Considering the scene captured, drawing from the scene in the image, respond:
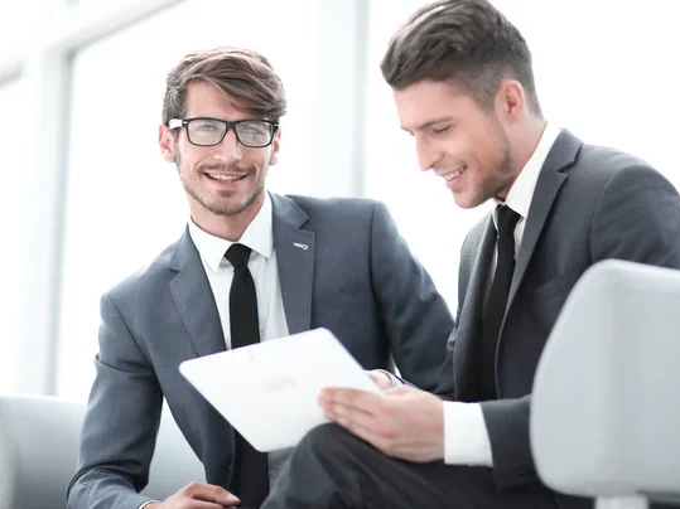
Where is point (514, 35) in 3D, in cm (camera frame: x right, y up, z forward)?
(34, 43, 206)

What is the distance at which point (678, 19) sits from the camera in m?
2.73

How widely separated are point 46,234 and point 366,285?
2859 millimetres

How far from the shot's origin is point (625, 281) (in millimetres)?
1364

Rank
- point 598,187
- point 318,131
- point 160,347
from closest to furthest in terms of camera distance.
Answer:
point 598,187, point 160,347, point 318,131

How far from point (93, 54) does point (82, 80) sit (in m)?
0.14

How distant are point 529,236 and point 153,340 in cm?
108

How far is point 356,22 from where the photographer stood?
3574mm

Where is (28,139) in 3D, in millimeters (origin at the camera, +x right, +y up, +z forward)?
(-1522, 564, 5097)

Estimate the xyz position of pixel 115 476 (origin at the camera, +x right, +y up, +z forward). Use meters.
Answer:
(-0.53, -0.53, 2.48)

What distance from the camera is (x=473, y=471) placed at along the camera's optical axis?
1.66 meters

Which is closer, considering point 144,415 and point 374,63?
point 144,415

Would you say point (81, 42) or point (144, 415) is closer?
point (144, 415)

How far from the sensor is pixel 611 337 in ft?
4.43

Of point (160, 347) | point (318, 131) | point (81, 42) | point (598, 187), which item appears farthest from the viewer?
point (81, 42)

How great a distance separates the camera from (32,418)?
2.65 metres

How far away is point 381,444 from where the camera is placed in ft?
5.26

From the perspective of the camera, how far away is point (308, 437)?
1.65m

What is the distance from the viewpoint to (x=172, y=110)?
269 cm

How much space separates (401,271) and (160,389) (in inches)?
27.2

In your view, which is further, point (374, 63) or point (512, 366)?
point (374, 63)

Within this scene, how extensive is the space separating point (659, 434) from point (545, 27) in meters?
1.93

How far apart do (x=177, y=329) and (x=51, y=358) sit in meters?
2.60
